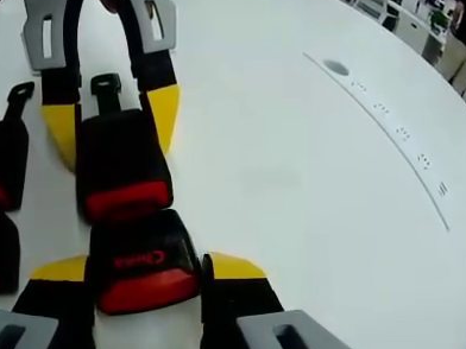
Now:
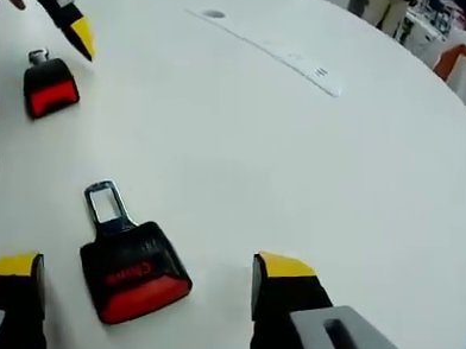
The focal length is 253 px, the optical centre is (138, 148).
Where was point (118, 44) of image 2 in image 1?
[225, 92]
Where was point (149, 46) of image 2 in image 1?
[269, 109]
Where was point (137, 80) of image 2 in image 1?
[258, 179]
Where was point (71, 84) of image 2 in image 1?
[162, 189]
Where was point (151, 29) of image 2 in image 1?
[267, 73]
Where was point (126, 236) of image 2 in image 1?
moved
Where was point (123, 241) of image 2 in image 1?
moved
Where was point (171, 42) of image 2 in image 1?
[297, 106]
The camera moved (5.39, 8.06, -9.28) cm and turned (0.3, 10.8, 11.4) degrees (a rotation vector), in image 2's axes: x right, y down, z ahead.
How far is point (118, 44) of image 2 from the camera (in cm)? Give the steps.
In image 1: (225, 92)
Lens distortion: too large to triangulate
Estimated depth ≈ 32.1 cm
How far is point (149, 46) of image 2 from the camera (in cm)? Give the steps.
In image 1: (269, 109)
Lens distortion: too large to triangulate
Estimated depth ≈ 31.2 cm
